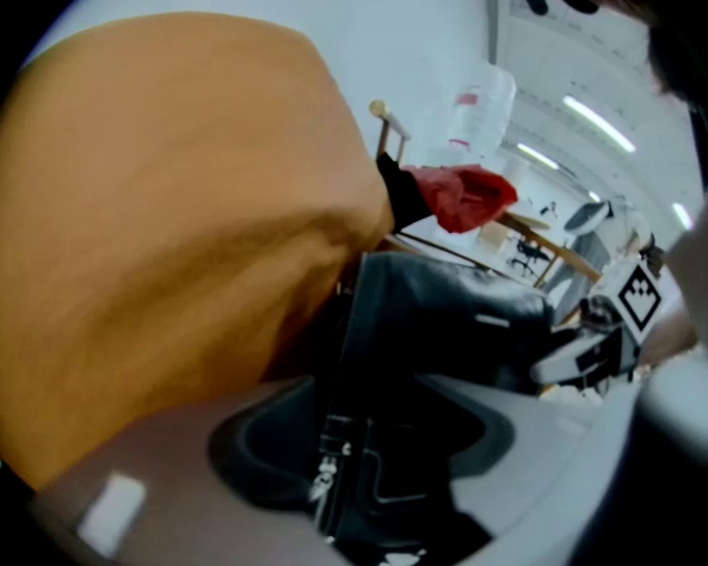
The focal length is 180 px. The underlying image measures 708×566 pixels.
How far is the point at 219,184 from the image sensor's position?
0.078 m

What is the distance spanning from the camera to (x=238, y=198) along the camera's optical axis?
86 millimetres

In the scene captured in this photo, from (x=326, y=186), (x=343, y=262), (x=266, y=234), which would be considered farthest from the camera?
(x=343, y=262)

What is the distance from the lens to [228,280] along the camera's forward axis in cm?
8.7

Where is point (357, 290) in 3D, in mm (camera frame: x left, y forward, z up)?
(-3, 136, -6)

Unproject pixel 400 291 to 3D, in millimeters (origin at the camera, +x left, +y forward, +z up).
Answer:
(-35, 132, -7)

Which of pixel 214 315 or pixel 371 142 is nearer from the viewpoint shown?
pixel 214 315

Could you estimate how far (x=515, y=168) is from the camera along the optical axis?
31.8 cm

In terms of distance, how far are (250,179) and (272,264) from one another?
0.174 feet

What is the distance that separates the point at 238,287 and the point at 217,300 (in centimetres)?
1.3

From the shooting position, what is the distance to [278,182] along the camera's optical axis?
4.13 inches

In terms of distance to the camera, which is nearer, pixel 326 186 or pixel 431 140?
pixel 326 186

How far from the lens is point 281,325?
12.9cm

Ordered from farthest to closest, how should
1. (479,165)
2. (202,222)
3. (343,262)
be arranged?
(479,165) → (343,262) → (202,222)

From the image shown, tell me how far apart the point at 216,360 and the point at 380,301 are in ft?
0.367

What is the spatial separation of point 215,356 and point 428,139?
107.0 centimetres

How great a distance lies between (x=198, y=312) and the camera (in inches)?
2.94

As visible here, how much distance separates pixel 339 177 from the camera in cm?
15.2

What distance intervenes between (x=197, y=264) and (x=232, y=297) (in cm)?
2.6

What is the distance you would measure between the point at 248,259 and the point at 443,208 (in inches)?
11.12

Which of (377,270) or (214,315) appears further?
(377,270)

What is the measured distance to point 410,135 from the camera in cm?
47.3

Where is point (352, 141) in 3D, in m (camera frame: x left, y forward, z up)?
(0.003, 0.178, 0.164)
